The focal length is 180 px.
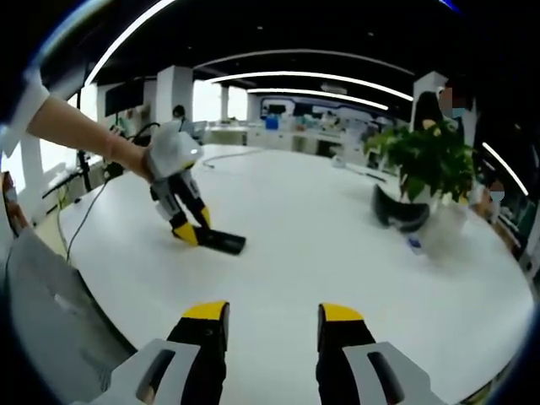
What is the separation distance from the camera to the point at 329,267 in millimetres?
273

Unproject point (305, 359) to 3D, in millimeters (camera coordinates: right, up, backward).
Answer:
(37, -155, -148)

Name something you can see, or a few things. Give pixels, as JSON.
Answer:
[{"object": "leafy green potted plant", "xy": [426, 164]}]

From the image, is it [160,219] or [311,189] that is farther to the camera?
[311,189]

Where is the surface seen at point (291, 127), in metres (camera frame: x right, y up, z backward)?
(0.375, 1.659, -2.986)

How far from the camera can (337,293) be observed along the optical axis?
230mm

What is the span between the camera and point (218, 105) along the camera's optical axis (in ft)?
14.43

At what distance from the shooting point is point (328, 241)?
1.093 feet

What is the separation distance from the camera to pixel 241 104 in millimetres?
4950

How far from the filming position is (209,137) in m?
2.71

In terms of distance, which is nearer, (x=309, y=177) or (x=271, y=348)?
(x=271, y=348)

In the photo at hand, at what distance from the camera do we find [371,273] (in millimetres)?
260

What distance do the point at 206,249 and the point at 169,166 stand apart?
0.15 meters

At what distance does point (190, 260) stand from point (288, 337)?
191mm

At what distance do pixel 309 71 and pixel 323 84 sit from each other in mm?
927

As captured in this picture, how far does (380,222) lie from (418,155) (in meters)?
0.21

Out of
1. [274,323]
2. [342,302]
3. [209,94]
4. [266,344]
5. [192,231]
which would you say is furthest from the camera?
[209,94]

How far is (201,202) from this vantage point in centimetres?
31.1
